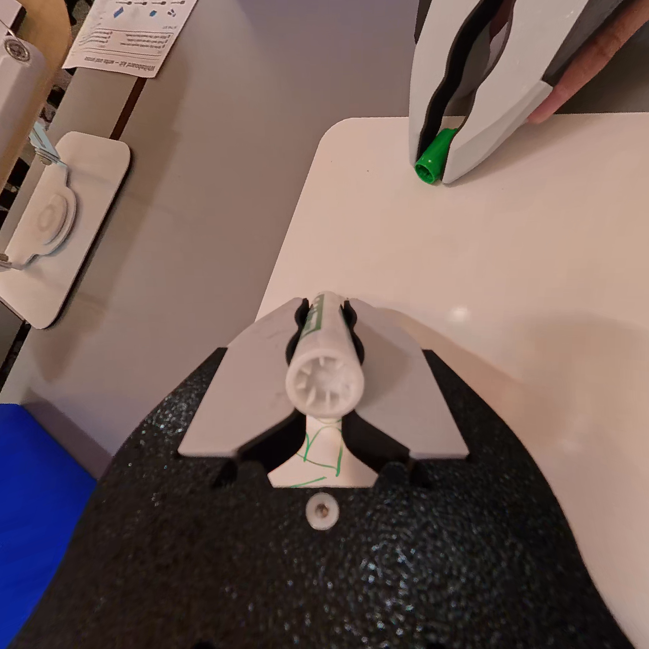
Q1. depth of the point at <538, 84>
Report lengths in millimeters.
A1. 114 millimetres

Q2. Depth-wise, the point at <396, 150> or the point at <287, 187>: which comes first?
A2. the point at <396, 150>

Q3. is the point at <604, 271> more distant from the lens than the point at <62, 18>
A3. no

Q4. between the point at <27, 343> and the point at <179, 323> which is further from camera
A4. the point at <27, 343>

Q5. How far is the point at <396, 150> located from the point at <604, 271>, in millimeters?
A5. 138 millimetres

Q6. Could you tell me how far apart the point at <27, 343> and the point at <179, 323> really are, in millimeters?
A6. 227 millimetres

